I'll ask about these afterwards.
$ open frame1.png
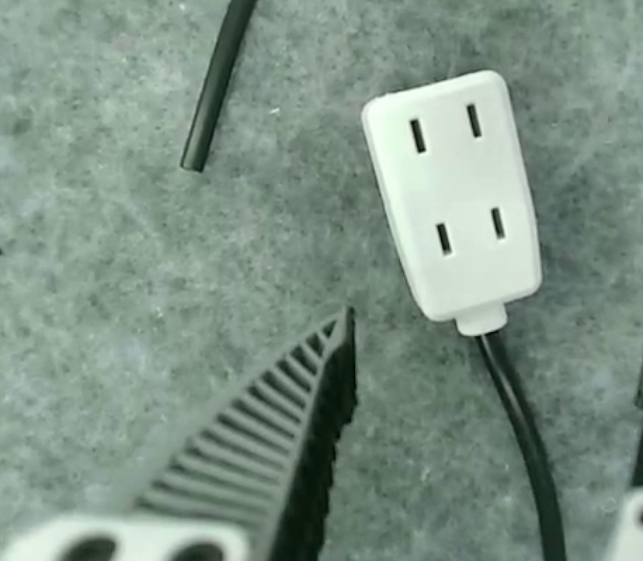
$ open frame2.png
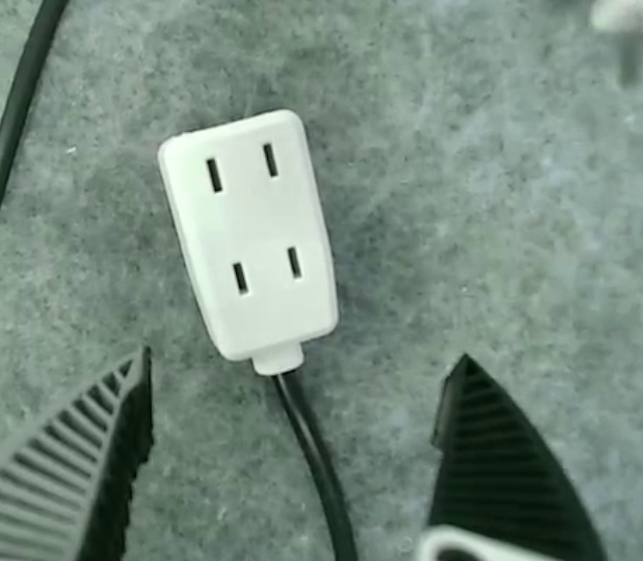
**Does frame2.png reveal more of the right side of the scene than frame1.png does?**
Yes

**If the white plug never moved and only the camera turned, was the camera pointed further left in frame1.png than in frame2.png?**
Yes

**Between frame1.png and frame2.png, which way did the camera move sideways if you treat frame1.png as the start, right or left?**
Right

